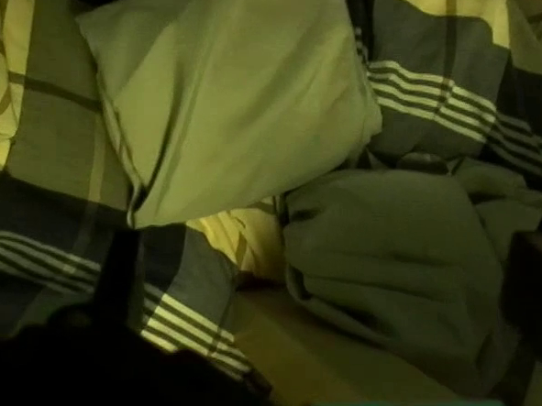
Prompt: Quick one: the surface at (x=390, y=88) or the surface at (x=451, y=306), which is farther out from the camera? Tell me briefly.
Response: The surface at (x=390, y=88).

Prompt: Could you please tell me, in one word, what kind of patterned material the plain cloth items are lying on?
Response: Plaid

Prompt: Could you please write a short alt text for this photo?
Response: Dimly lit, rumpled plain fabrics rest on checked bedding, with dark gripper parts at the edges.

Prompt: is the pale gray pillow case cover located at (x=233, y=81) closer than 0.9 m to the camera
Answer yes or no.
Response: yes

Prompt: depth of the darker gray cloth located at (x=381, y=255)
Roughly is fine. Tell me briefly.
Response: About 0.51 m from the camera.

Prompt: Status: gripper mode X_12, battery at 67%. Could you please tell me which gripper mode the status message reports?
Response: The status message reports gripper mode X_12.

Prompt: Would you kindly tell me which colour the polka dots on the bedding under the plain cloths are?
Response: There are no polka dots; it's striped.

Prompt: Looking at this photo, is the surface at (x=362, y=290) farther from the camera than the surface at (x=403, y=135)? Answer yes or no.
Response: no

